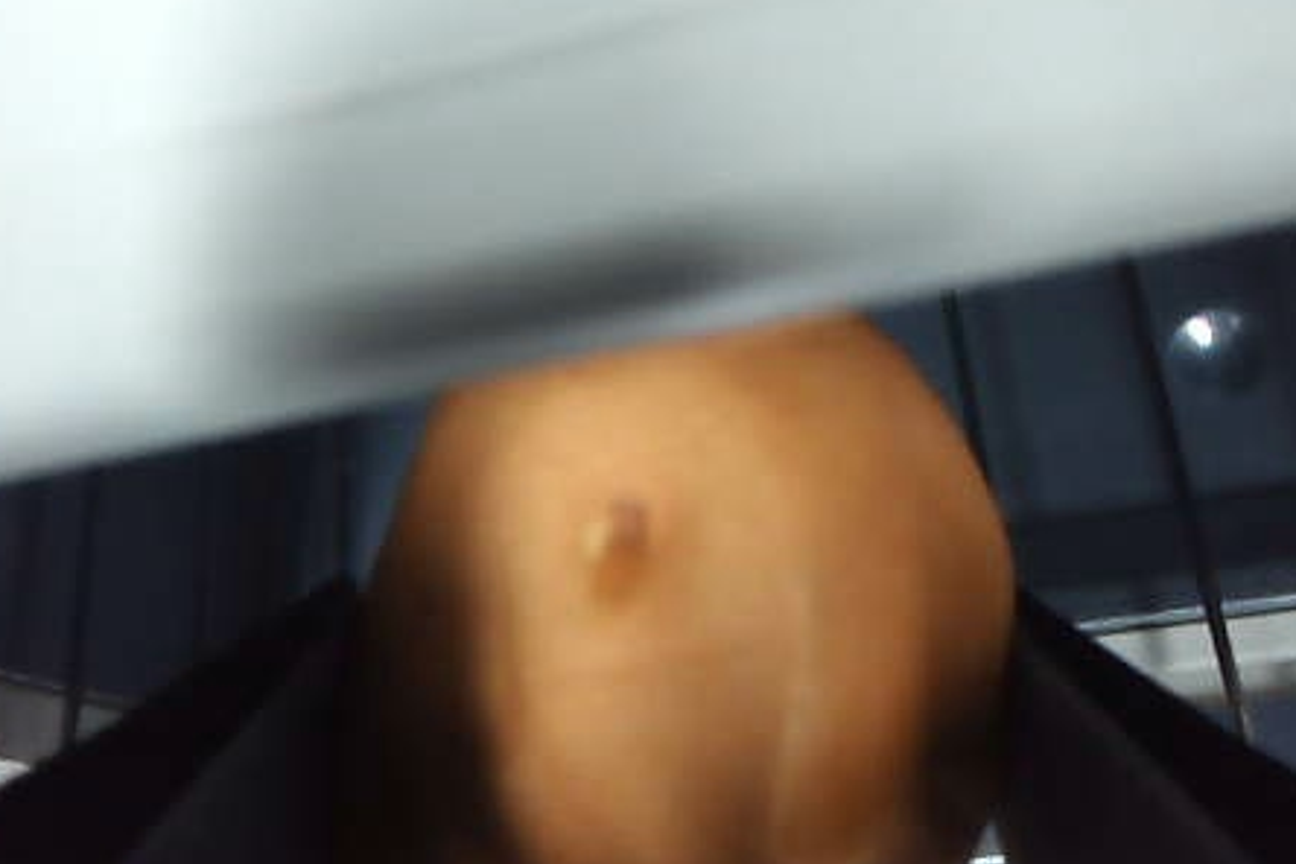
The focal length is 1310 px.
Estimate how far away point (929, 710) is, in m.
0.102
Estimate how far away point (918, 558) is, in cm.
10.3
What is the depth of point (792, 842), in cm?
9.6
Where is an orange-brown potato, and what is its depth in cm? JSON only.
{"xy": [675, 696], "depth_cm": 9.7}
